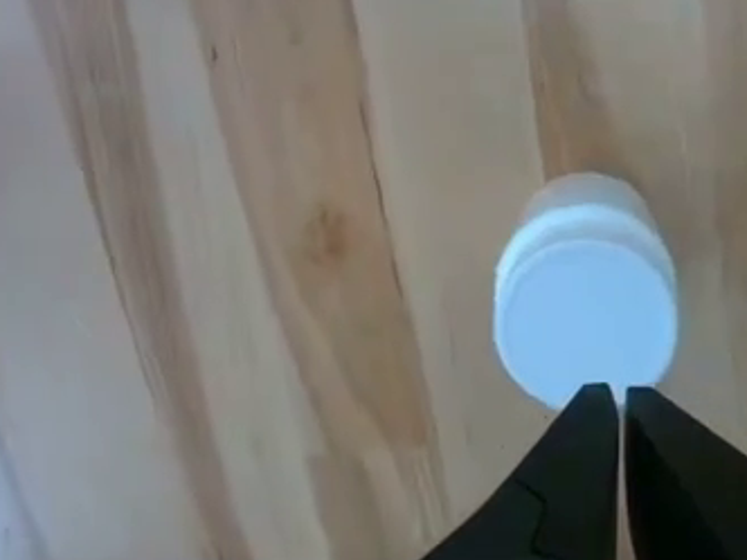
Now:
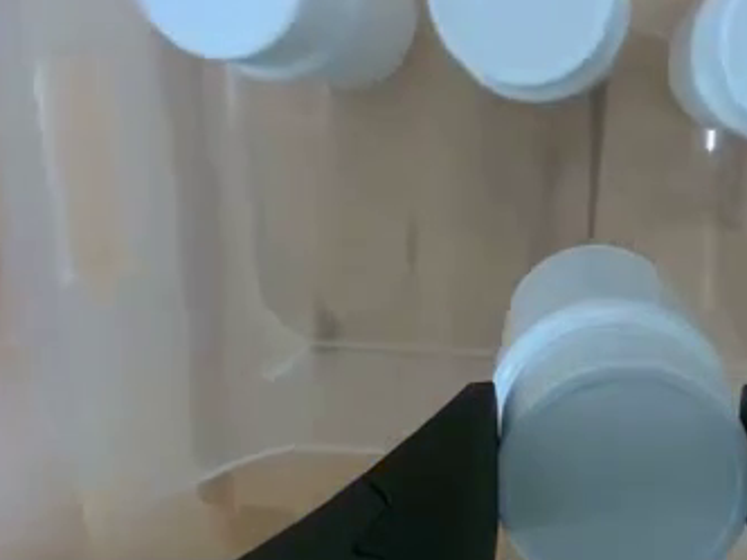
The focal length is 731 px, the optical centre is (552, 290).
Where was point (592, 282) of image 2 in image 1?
moved
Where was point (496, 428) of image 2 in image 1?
on the gripper
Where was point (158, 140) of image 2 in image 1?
out of view
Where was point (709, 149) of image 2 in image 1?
out of view
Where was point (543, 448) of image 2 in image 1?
moved
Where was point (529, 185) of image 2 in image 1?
out of view
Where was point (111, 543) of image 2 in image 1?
out of view
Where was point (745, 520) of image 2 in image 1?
on the gripper
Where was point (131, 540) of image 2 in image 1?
out of view
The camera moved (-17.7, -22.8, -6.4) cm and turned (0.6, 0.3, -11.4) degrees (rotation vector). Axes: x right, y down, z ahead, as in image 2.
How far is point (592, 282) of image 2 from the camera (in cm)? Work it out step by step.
Same point in image 1: it moved, so can't triangulate
Depth ≈ 13.4 cm
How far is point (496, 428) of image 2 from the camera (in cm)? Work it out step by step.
Same point in image 1: it moves with the camera, so can't triangulate
Depth ≈ 9.6 cm
